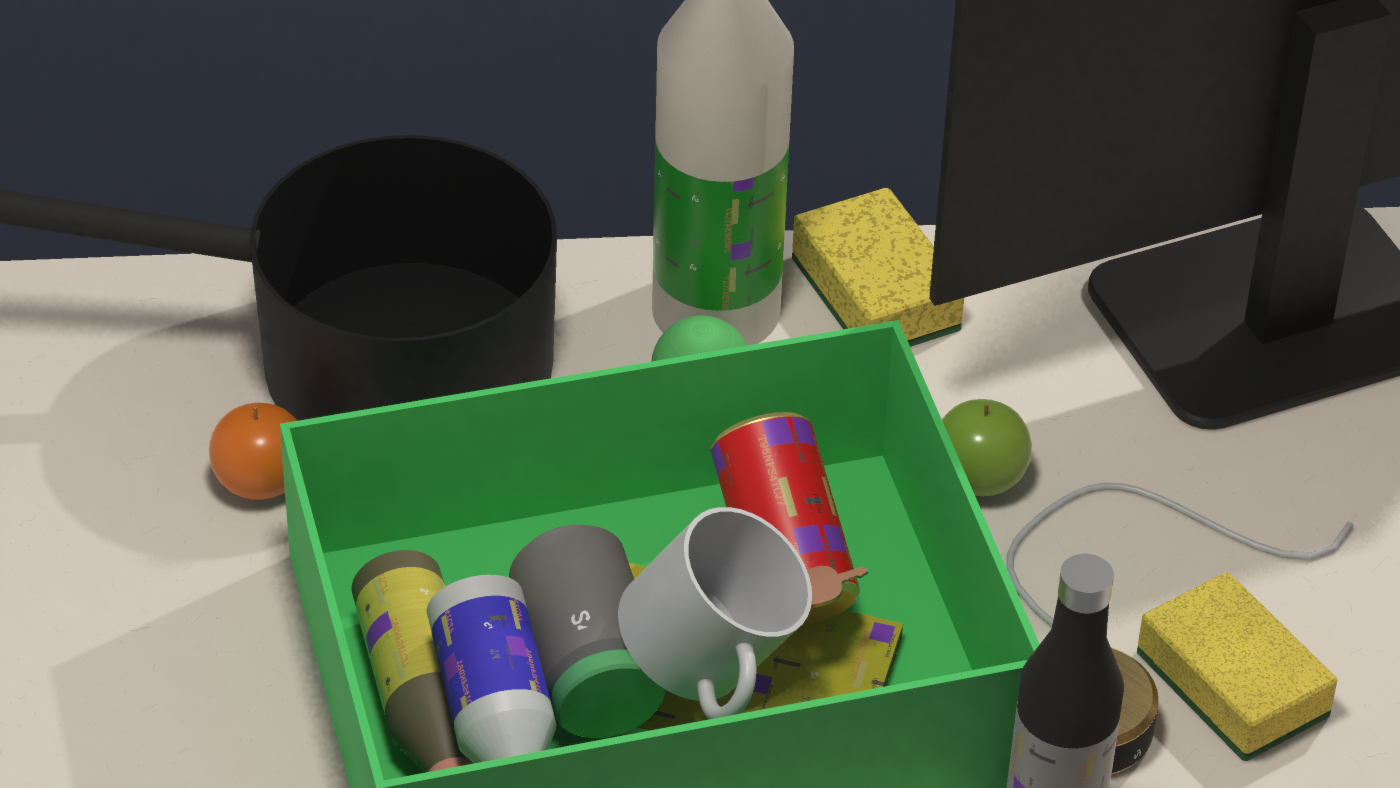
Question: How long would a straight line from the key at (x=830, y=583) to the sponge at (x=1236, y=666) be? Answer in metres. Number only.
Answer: 0.26

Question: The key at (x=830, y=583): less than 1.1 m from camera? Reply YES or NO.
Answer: NO

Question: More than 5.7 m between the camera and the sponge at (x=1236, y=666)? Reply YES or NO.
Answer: NO

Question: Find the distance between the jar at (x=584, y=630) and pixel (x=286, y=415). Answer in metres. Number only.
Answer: 0.29

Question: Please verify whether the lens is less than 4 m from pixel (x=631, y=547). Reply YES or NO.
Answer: YES

